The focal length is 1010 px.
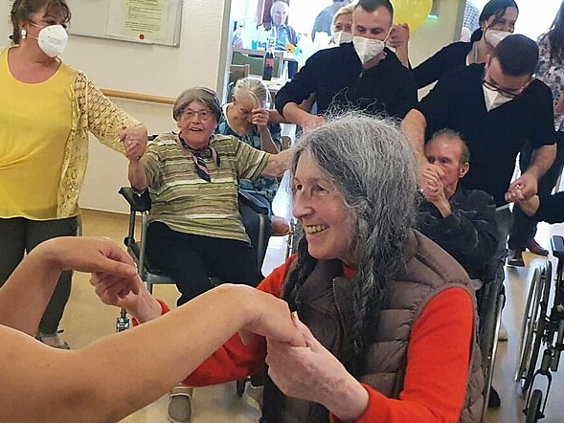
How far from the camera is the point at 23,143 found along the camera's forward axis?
3.75 m

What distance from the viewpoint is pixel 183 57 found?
20.1 feet

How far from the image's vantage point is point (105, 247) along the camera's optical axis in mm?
1495

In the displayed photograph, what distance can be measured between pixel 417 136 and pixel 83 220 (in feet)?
10.1

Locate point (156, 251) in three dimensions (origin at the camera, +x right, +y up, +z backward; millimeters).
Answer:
(-505, -160, -4051)

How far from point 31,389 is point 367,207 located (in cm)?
84

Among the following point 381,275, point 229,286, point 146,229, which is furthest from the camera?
point 146,229

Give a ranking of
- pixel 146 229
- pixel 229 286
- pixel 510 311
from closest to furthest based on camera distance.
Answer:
pixel 229 286 < pixel 146 229 < pixel 510 311

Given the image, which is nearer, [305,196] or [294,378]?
[294,378]

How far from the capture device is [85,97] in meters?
3.83

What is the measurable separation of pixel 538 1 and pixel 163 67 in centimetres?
278

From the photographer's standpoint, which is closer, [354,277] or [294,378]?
[294,378]

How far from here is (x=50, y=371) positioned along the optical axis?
0.95 metres

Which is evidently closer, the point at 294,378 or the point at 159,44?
the point at 294,378

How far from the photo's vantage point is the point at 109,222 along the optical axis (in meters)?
6.26

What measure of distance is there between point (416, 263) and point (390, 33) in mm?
2895

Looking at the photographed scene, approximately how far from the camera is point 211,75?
6140mm

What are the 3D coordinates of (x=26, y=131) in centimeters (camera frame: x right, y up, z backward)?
(-95, 30, -374)

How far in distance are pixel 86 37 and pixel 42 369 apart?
5384mm

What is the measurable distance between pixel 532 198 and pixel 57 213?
178 cm

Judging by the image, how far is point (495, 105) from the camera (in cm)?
375

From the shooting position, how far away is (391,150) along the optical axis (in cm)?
172

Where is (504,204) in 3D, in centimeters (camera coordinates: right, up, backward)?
(83, 2, -387)
